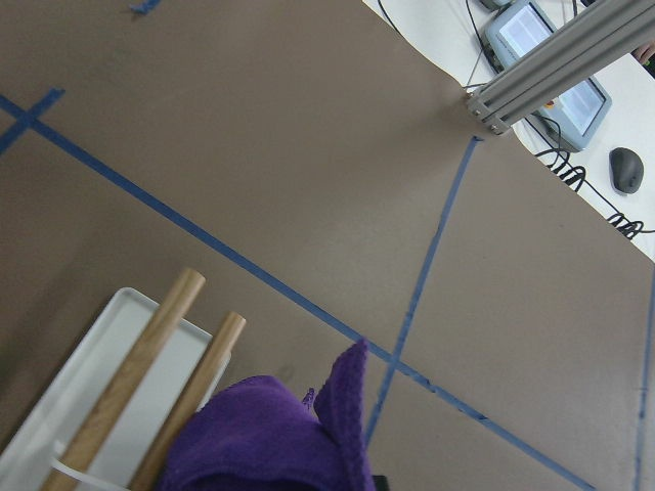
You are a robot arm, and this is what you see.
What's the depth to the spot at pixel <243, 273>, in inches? I'd say 17.7 in.
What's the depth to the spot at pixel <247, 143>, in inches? I'd say 19.3 in.
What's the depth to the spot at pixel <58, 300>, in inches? I'd say 14.6 in.
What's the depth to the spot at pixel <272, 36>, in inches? I'd say 21.4 in.
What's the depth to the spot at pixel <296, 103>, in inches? I'd say 21.0 in.
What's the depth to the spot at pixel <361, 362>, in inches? I'd say 7.8 in.
